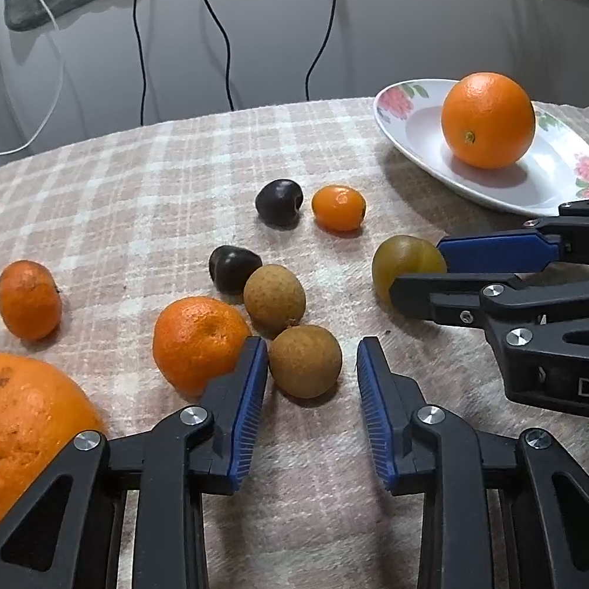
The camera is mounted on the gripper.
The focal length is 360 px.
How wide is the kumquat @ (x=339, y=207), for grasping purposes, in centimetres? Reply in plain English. A grasp on the kumquat @ (x=339, y=207) requires a jaw opening of about 2.8 cm.
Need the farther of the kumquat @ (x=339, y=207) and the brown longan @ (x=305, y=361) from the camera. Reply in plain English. Of the kumquat @ (x=339, y=207) and the brown longan @ (x=305, y=361), the more remote from the camera is the kumquat.
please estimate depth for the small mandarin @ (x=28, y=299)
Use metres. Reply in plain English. The small mandarin @ (x=28, y=299) sits 0.124 m from the camera.
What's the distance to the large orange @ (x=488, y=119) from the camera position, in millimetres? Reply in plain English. The distance from the camera to the large orange @ (x=488, y=119) is 183 mm.
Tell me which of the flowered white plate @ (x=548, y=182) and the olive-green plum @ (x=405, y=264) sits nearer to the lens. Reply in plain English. Between the flowered white plate @ (x=548, y=182) and the olive-green plum @ (x=405, y=264), the one closer to the camera is the olive-green plum.
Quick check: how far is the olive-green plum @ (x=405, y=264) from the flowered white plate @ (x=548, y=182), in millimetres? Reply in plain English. In the real scene, the olive-green plum @ (x=405, y=264) and the flowered white plate @ (x=548, y=182) are separated by 160 mm, point to point.
